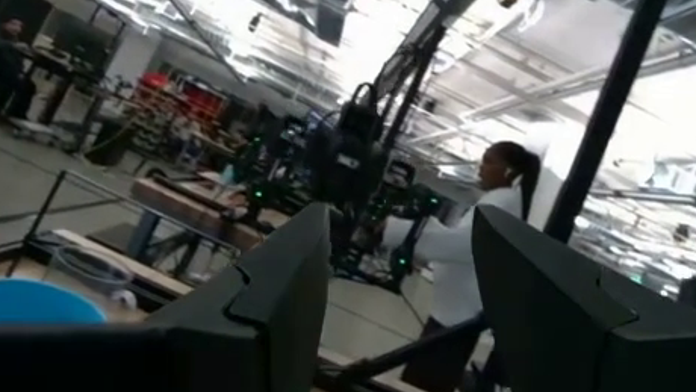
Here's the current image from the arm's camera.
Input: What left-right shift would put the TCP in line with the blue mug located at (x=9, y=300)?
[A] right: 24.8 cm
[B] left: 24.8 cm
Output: [B] left: 24.8 cm
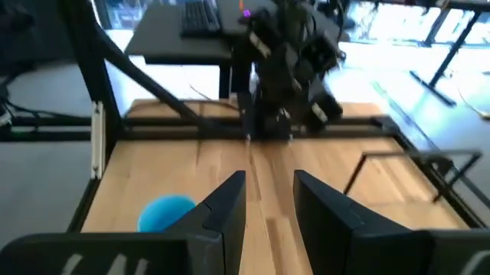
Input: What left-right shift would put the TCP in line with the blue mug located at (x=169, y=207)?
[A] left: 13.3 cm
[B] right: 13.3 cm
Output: [A] left: 13.3 cm
